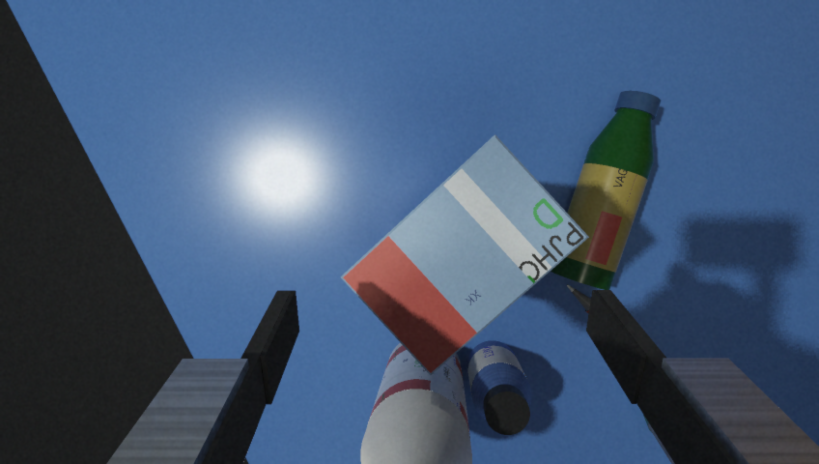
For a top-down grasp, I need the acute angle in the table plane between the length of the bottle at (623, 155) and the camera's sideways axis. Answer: about 73 deg
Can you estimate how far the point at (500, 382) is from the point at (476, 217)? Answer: about 205 mm
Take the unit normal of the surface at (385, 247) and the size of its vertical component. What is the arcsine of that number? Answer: about 90 deg
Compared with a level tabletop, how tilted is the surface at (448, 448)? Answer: about 64 deg
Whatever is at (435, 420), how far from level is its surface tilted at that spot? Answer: about 64 deg
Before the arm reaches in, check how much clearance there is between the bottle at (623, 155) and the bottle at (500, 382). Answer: about 74 mm
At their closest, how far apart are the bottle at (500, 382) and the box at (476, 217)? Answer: about 71 mm
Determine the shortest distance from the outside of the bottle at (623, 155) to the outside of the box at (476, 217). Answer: about 46 mm
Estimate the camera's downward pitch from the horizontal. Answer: about 85 deg
